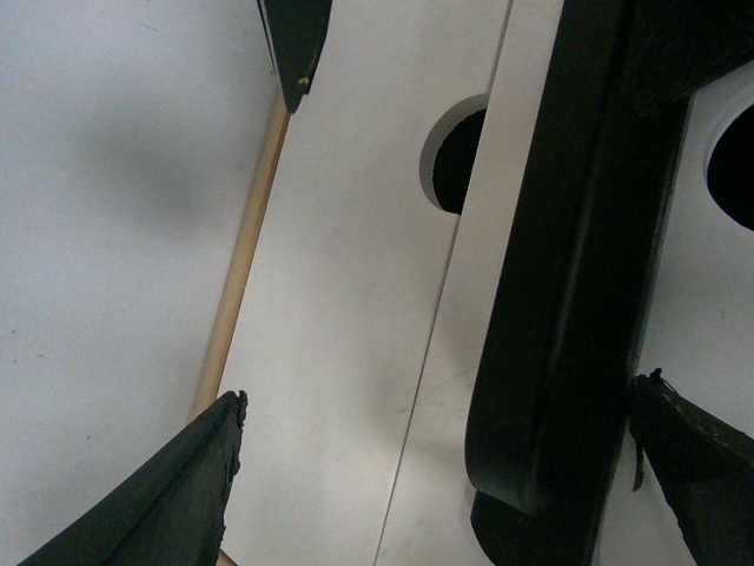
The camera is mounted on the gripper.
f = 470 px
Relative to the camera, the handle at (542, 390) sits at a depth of 87 mm.
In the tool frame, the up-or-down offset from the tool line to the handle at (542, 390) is 10 mm up.
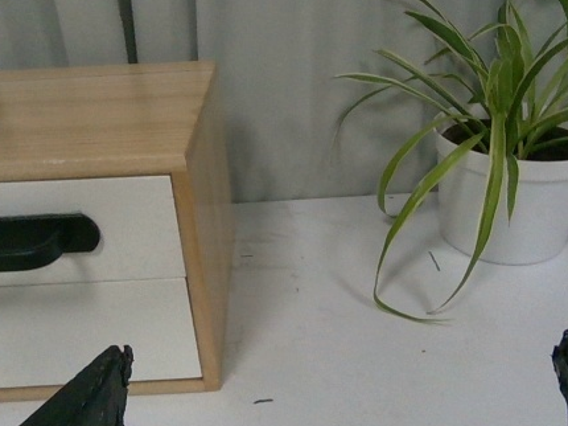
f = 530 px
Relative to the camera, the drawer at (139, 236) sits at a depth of 352 mm.
